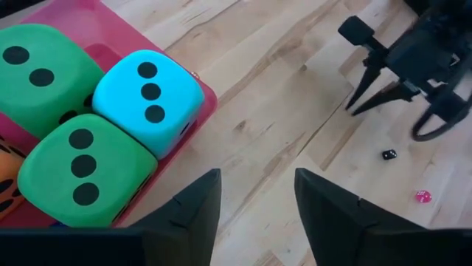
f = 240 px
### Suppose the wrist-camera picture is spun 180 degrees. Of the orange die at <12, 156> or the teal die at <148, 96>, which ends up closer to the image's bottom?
the teal die

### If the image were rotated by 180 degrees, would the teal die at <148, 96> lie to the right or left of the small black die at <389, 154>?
right

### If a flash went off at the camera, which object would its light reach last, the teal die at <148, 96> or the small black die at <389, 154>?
the small black die

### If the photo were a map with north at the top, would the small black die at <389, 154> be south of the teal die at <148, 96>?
yes

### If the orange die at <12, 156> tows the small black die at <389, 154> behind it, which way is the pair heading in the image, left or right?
left

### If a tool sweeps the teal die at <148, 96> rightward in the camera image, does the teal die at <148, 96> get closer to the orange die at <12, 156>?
no

